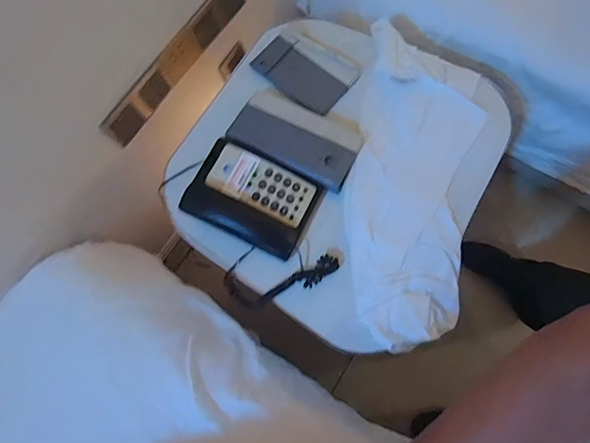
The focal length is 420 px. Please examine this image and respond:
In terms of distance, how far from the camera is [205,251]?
77.6 centimetres

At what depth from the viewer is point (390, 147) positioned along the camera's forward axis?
30.52 inches

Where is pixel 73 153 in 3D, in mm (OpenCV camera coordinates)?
(-461, -143, 928)

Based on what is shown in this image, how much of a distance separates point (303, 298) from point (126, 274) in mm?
386

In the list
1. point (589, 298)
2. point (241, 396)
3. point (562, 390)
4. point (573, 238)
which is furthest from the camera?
point (573, 238)

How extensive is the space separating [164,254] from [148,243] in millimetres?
51

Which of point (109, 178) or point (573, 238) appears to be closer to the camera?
point (109, 178)

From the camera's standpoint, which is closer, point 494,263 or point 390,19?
point 390,19

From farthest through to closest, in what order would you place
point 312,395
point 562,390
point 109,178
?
point 109,178, point 312,395, point 562,390

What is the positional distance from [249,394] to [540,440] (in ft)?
1.567

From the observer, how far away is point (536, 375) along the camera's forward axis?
13.16 inches

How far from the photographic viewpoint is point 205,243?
764 mm

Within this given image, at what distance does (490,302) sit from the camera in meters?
1.187

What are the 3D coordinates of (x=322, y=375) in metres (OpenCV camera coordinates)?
(0.079, 0.428, 1.167)

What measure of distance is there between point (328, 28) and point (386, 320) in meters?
0.600

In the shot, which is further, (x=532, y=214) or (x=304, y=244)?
(x=532, y=214)

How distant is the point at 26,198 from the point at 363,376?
914mm

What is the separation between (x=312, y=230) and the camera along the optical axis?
75.3 cm

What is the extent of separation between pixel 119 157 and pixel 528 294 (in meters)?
1.146

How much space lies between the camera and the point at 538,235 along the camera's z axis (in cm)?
126.5

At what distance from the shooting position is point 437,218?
2.436 ft

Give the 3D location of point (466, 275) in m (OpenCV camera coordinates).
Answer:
(0.524, 0.163, 1.236)

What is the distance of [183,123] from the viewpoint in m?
1.049
